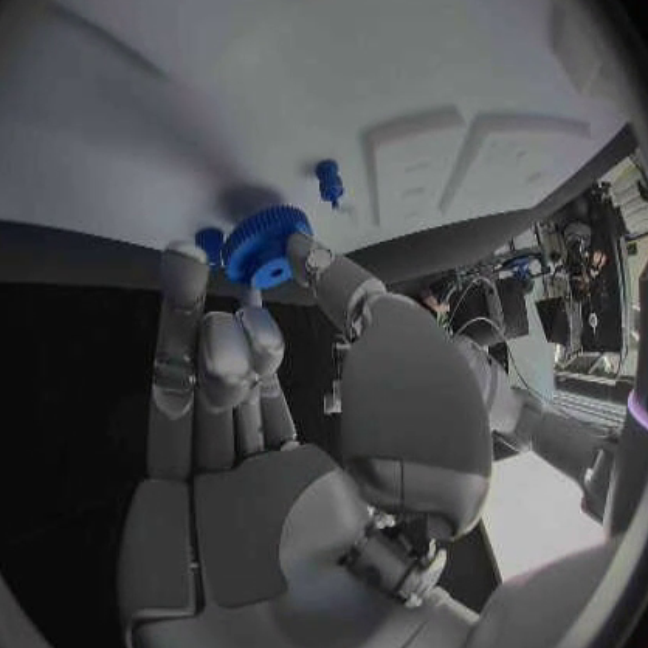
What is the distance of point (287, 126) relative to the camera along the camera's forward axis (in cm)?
7.8

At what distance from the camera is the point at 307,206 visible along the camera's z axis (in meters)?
0.147

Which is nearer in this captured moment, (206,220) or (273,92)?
(273,92)

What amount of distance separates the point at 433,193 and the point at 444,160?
0.043 m

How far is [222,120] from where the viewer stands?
0.063 metres

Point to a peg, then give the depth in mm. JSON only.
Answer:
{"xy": [330, 183], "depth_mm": 105}

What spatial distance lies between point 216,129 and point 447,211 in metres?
0.211

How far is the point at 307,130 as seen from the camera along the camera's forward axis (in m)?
0.083

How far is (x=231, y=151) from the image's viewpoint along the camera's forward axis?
0.264 ft

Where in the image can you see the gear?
[262, 244]

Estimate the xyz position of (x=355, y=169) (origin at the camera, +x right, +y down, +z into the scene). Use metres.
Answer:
(0.021, -0.076, 0.117)

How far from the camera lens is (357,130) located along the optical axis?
8.8 cm

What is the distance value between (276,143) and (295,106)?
0.80 inches

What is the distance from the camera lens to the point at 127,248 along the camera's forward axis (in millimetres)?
127

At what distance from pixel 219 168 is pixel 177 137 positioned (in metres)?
0.028

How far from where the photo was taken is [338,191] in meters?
0.108

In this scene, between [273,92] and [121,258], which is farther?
[121,258]

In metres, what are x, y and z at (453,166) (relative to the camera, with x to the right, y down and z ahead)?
(0.091, -0.086, 0.115)
